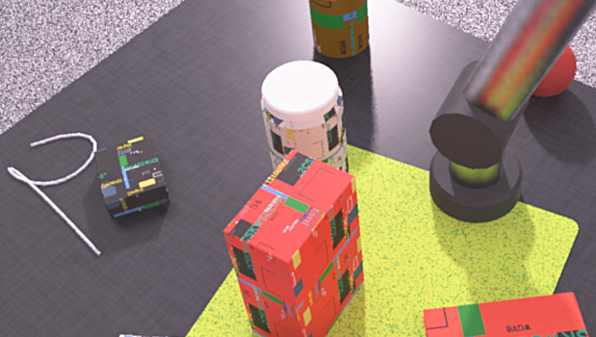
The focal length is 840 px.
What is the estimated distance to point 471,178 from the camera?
0.85 meters

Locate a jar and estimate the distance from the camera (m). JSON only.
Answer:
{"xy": [304, 114], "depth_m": 0.812}

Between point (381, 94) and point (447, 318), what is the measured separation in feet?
1.06

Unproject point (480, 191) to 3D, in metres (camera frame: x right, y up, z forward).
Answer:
(0.187, -0.023, 0.856)

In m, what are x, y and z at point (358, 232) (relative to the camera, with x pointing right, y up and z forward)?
(0.056, -0.059, 0.778)

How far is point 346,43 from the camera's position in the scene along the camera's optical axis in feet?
3.40

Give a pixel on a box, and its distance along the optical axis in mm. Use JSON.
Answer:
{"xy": [131, 177], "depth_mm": 930}

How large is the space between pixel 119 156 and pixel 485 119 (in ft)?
1.37

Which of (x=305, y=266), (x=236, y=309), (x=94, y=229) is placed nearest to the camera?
(x=305, y=266)

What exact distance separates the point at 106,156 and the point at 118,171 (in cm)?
3.0

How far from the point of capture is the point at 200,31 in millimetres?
1127

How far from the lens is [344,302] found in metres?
0.82

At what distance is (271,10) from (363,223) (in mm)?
387

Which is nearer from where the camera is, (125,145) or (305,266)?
(305,266)

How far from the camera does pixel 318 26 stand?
1.03m

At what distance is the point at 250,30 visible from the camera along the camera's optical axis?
1.12 metres

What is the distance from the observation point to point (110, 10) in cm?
240.5

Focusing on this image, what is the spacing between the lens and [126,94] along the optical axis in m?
1.06
